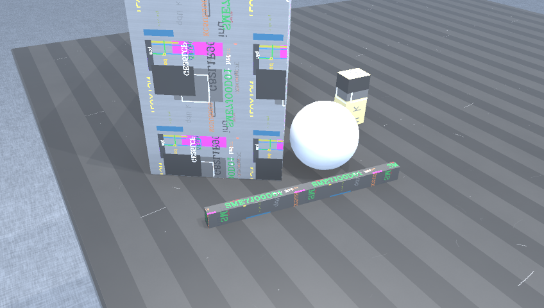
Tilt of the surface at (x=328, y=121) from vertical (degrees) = 53
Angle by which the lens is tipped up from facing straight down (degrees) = 57
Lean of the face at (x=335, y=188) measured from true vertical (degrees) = 0
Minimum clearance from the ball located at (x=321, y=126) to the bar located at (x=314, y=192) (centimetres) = 1.0
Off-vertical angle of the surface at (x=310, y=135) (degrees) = 26
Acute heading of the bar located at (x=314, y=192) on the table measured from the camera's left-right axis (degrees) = 23
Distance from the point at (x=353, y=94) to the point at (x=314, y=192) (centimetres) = 12.8
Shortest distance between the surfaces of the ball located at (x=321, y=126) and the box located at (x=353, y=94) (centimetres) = 4.0
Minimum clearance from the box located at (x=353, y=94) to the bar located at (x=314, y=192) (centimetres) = 8.2
